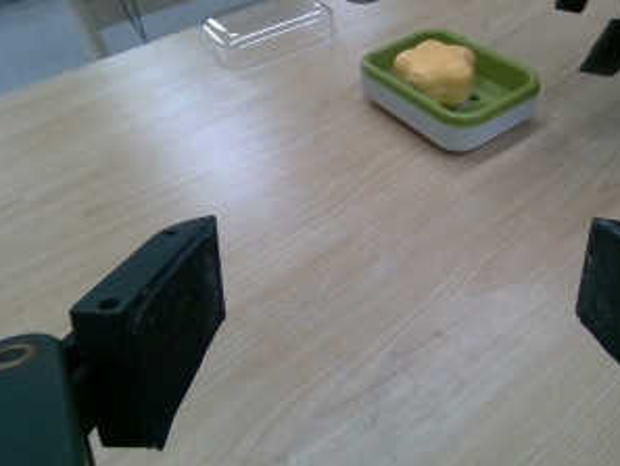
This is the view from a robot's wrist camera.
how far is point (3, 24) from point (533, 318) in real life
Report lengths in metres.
3.115 m
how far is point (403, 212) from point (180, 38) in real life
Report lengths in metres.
0.372 m
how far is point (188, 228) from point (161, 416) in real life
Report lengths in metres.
0.036 m
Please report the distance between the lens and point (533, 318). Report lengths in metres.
0.235 m
